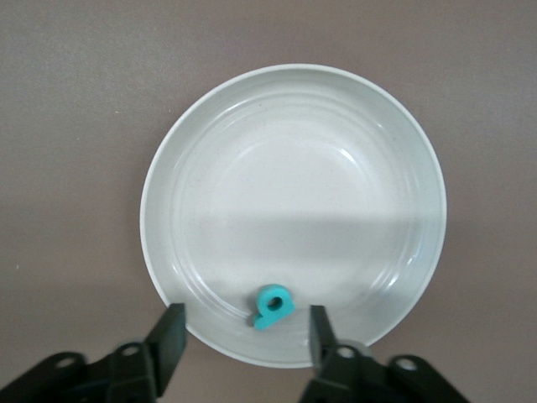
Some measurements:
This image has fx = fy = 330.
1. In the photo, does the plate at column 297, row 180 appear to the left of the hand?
No
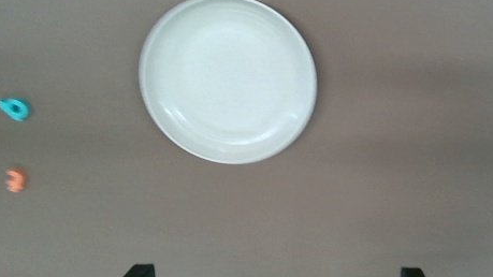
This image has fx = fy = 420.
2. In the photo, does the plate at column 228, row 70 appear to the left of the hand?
Yes
